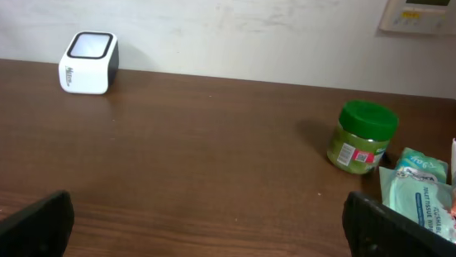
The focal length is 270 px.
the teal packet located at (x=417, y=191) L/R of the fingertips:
right
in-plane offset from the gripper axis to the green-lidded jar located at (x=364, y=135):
right by 20.3 centimetres and down by 10.3 centimetres
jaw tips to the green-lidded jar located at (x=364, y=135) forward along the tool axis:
22.5 centimetres
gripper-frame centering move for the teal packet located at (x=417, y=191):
right by 23.2 centimetres and down by 13.3 centimetres
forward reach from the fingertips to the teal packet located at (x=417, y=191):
15.6 centimetres
